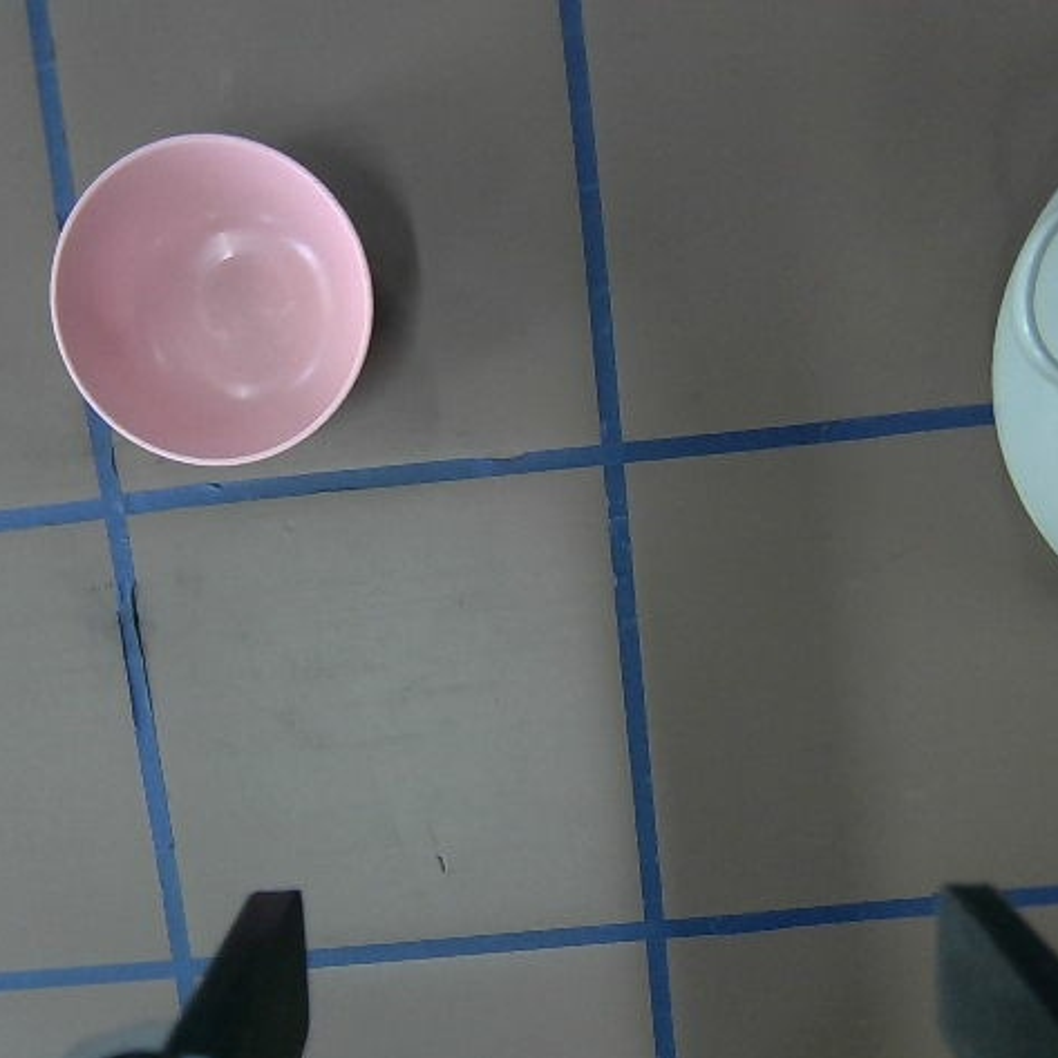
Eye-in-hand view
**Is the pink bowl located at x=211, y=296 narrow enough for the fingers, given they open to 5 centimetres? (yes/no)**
no

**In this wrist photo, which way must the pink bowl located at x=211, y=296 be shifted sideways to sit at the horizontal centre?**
right

